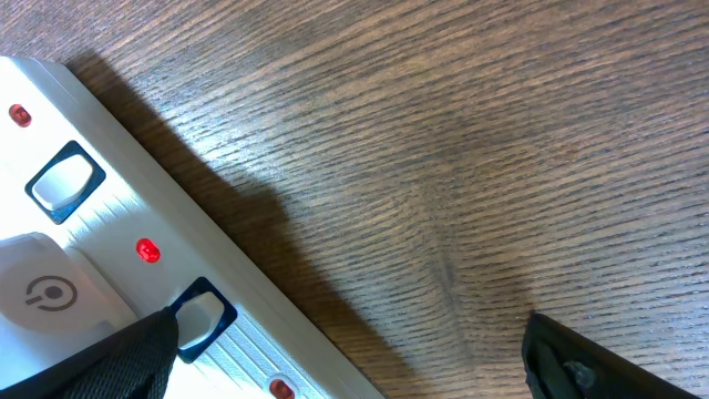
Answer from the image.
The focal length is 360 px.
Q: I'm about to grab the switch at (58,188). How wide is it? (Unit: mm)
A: 12 mm
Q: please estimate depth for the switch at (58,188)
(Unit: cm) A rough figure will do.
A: 11 cm
